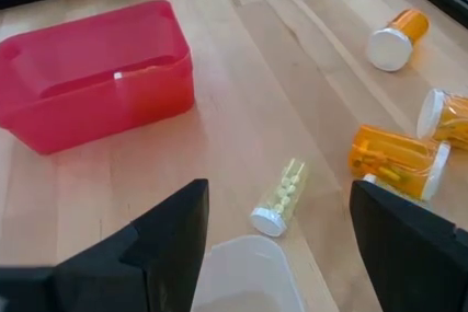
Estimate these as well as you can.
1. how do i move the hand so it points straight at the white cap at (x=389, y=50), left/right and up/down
14.0cm to the right, 1.4cm up
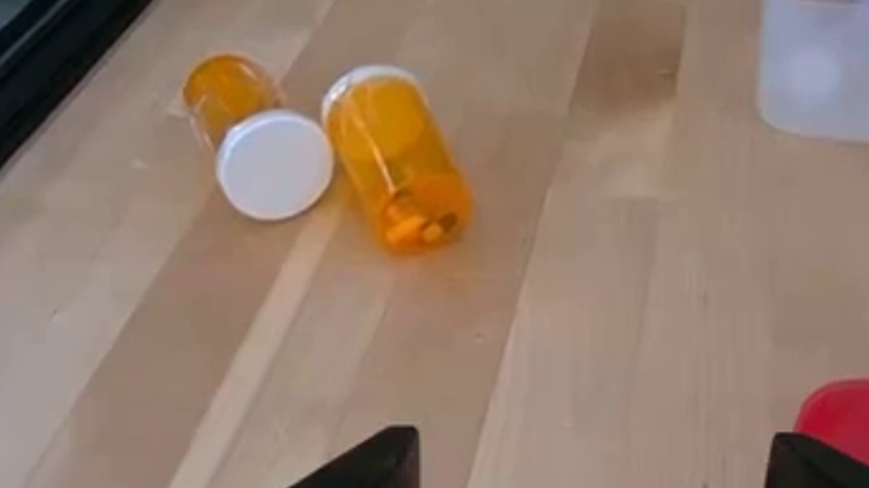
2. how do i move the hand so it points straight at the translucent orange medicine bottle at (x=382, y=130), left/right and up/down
6.5cm to the left, 1.9cm up
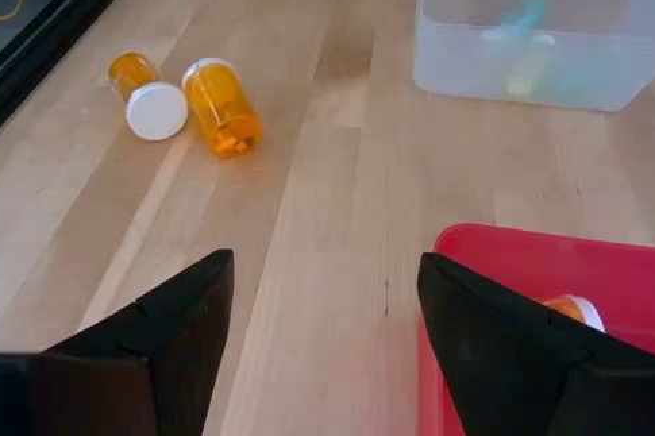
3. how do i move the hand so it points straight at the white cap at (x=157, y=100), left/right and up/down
10.6cm to the left, 1.4cm up
